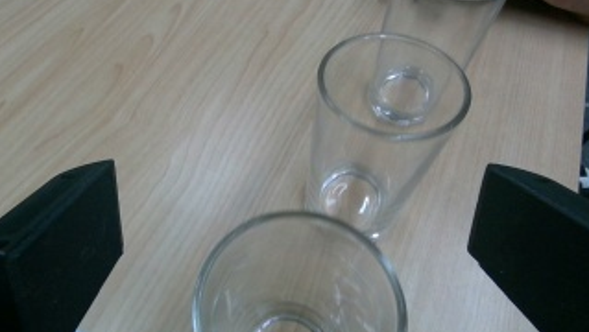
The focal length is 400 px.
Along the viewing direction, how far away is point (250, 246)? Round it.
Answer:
14 cm.
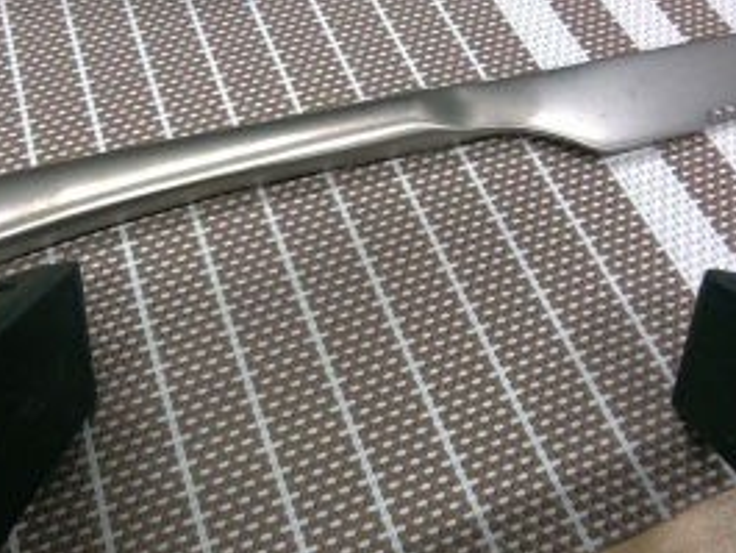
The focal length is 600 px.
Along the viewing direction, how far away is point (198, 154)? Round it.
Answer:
11 cm.
